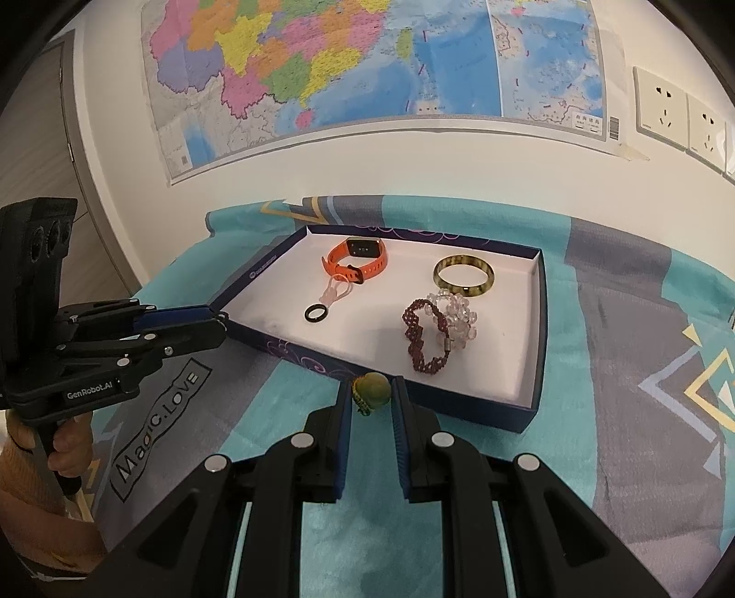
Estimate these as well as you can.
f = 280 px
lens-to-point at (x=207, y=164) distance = 47.4 cm.
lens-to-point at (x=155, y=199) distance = 64.9 cm.
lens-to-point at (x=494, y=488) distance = 6.4 cm.
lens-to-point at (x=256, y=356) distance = 24.1 cm.
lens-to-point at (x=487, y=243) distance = 27.0 cm.
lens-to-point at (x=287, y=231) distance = 46.9 cm.
